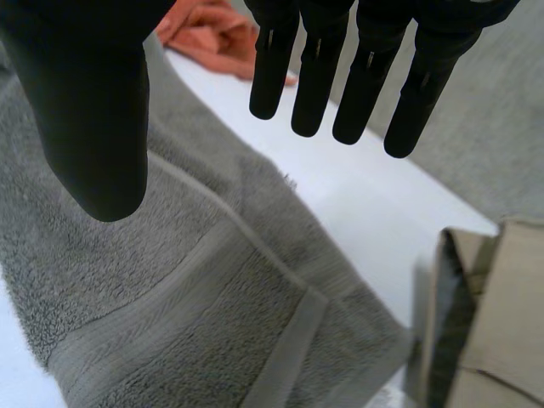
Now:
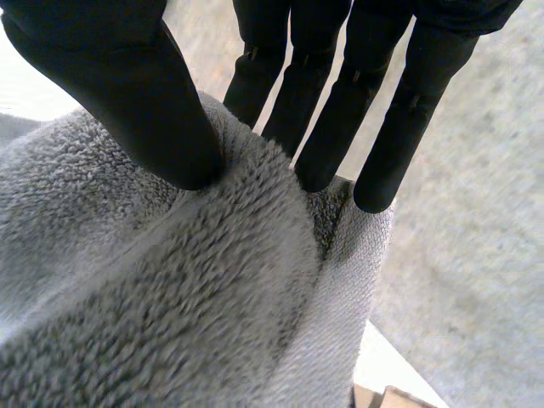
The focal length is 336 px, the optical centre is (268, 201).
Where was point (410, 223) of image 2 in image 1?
[501, 54]
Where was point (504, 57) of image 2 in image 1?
out of view
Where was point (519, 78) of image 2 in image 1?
out of view
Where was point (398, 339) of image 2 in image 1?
[487, 204]
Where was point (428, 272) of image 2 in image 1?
[528, 113]
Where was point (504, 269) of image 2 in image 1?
out of view
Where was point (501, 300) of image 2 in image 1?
out of view
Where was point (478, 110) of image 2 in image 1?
out of view
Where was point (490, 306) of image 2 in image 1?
out of view
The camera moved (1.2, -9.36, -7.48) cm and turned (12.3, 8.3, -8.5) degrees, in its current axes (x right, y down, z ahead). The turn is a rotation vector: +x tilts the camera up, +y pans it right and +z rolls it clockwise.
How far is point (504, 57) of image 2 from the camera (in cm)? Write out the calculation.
Same point in image 1: out of view, so can't triangulate
Estimated depth ≈ 51.5 cm
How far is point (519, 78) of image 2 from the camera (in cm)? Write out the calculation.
Same point in image 1: out of view, so can't triangulate
Estimated depth ≈ 50.7 cm
